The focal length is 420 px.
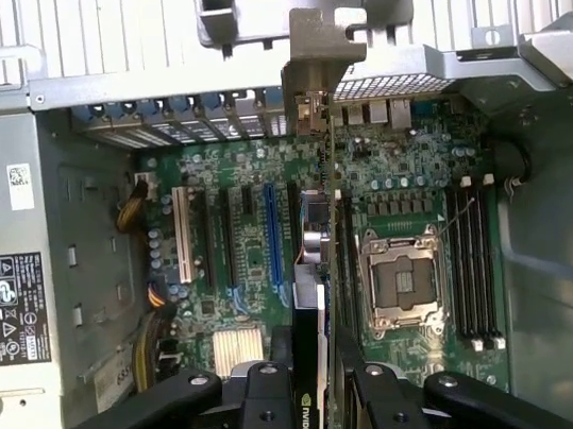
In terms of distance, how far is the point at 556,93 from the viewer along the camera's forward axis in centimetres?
25.7

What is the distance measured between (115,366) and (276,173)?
20.5 centimetres

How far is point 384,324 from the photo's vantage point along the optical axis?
384 millimetres

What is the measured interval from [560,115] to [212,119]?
9.28 inches

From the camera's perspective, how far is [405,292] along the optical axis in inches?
15.12

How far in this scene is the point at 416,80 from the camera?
0.271 metres

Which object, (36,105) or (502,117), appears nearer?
(36,105)

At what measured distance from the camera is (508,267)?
379 mm

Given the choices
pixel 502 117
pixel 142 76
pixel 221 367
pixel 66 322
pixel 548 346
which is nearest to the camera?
pixel 142 76

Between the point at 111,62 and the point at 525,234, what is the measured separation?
406 mm

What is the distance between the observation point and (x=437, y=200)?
15.08 inches

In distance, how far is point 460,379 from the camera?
0.370ft

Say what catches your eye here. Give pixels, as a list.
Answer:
- gpu [313, 258]

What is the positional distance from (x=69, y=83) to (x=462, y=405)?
0.239 meters

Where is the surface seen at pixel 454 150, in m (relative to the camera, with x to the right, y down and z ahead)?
(0.152, -0.058, 0.380)

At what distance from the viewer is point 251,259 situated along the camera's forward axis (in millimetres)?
384

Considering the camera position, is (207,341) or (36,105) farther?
(207,341)

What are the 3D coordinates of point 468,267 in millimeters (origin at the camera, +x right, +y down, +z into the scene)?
(166, 48, 385)
